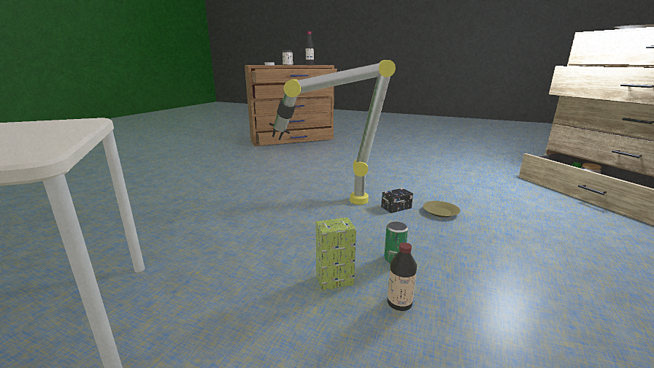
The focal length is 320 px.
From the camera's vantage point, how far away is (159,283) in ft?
3.07

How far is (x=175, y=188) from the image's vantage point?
5.322 ft

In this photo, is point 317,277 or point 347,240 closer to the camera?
point 347,240

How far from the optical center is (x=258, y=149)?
7.687 feet

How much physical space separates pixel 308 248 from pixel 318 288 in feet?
0.70

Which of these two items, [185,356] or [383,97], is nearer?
[185,356]

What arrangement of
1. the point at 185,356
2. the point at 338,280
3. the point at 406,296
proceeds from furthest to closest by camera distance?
1. the point at 338,280
2. the point at 406,296
3. the point at 185,356

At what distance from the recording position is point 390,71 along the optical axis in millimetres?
1247

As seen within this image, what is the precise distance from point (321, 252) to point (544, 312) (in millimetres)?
594

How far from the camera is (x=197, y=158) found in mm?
2128

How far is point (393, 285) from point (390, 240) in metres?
0.20

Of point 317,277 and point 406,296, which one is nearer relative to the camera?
point 406,296

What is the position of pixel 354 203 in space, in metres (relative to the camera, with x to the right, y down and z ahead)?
(0.122, 0.087, 1.451)

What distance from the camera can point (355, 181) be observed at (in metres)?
1.44

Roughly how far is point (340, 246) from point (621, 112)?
1.49 metres

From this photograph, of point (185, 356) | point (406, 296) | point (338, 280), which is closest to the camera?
point (185, 356)

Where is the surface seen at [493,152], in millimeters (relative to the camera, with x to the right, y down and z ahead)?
(1175, -225, 2295)

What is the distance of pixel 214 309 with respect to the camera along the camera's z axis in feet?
2.75

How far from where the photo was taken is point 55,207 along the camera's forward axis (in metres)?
0.52

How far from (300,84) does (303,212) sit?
520mm

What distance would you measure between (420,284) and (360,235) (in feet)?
1.03

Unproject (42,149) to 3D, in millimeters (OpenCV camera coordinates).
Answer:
(-485, -59, 553)

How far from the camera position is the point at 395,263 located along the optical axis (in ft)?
2.66
